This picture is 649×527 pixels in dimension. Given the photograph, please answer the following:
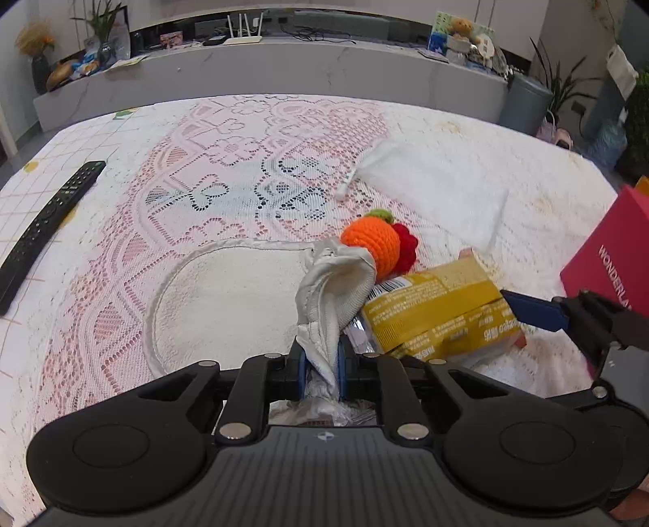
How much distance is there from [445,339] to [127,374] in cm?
18.6

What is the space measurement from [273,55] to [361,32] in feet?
1.786

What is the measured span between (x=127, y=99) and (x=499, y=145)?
72.15 inches

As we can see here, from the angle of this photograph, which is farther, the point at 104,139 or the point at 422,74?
the point at 422,74

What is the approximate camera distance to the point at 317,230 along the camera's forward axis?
232 millimetres

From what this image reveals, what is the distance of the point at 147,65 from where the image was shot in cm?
112.0

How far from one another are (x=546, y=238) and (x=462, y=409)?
284 mm

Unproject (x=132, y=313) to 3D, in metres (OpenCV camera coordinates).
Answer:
(-0.131, 0.029, 0.175)

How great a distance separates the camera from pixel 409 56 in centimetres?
117.6

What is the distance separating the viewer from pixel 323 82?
1.312 m

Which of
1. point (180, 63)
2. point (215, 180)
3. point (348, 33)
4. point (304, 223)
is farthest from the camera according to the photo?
point (348, 33)

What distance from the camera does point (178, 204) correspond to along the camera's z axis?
0.795ft

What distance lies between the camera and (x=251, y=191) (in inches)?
10.11

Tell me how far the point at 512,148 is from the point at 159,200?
0.480m

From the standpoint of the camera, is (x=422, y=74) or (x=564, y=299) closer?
(x=564, y=299)

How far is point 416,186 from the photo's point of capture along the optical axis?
27.8 centimetres

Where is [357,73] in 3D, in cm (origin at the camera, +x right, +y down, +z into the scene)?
(15.9, -98.2, 126.9)

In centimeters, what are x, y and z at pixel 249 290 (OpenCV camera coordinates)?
(-5.0, 1.2, 19.5)

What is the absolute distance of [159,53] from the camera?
1.150m

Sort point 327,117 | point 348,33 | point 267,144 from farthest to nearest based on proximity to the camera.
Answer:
point 348,33 > point 327,117 > point 267,144

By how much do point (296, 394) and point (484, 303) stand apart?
12.9 centimetres

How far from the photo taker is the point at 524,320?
16.7 cm
